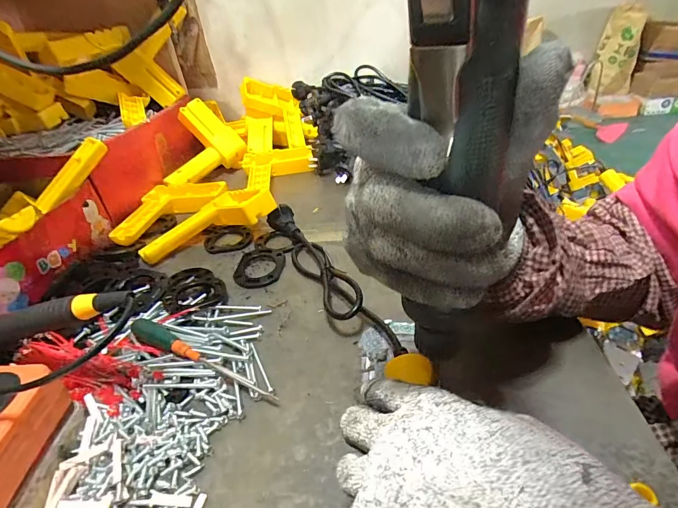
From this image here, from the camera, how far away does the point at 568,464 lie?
138 mm

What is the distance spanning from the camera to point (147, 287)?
38.9 centimetres

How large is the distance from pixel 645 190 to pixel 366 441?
0.281 metres

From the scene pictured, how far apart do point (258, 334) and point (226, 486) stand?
0.121m

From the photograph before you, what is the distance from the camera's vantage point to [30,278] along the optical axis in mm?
366

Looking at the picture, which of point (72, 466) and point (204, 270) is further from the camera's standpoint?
point (204, 270)

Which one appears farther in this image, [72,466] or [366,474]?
[72,466]

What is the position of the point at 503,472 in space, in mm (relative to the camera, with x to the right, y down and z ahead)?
(60, 81, 140)

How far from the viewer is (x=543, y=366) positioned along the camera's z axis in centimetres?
27.9

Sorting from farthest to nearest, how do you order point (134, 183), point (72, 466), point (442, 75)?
point (134, 183), point (72, 466), point (442, 75)

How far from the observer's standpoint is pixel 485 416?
0.539 feet

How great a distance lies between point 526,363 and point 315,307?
18.0cm

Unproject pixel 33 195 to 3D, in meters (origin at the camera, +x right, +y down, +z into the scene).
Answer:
(-0.389, -0.075, 0.486)

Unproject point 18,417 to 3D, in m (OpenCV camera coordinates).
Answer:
(-0.179, 0.091, 0.213)

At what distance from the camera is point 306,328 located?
33.8 cm

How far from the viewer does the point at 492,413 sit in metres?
0.167

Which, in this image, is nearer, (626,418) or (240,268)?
(626,418)

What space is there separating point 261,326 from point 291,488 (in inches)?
5.45

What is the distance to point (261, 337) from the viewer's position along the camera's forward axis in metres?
0.330

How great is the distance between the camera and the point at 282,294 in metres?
0.375

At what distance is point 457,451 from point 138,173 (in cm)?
54.7

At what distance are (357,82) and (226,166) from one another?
0.266 m

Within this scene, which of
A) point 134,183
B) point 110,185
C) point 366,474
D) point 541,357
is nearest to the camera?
point 366,474
